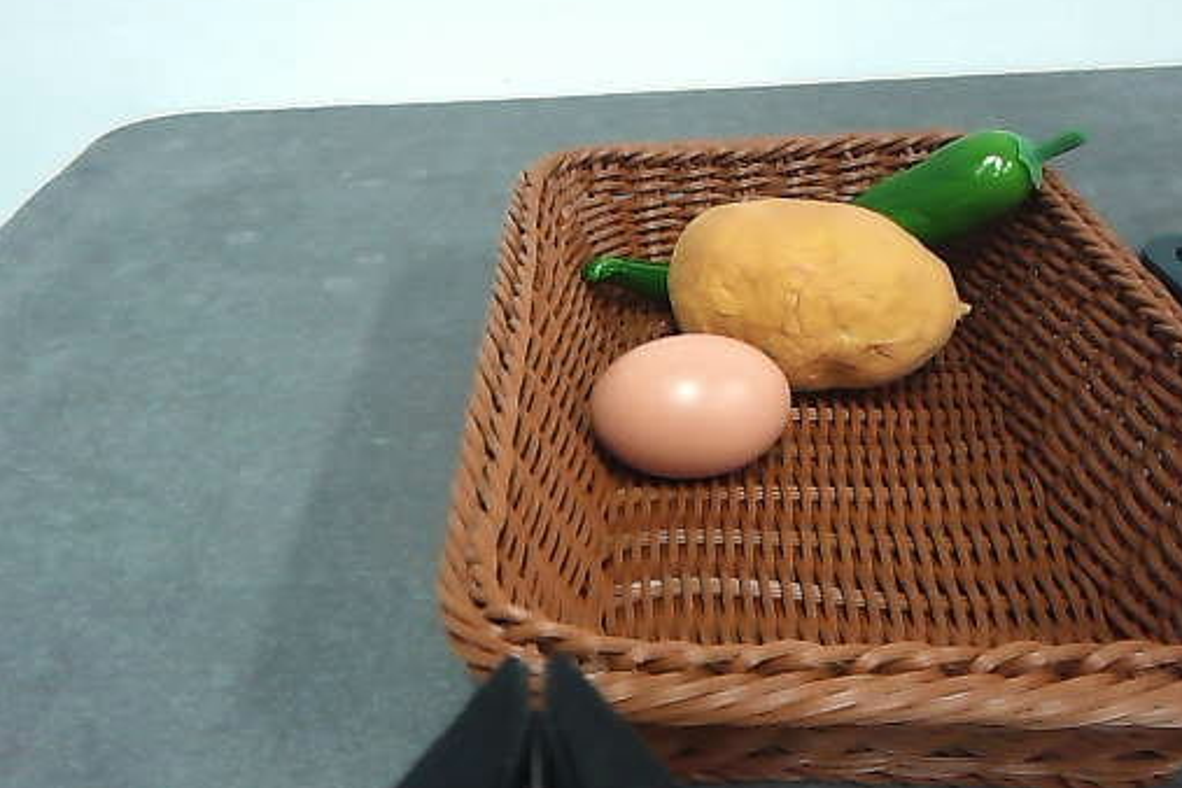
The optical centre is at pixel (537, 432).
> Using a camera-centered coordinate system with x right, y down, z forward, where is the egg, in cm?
(4.3, -0.7, 30.3)
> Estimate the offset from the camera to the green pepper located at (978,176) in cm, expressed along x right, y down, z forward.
(15.1, -8.8, 36.5)
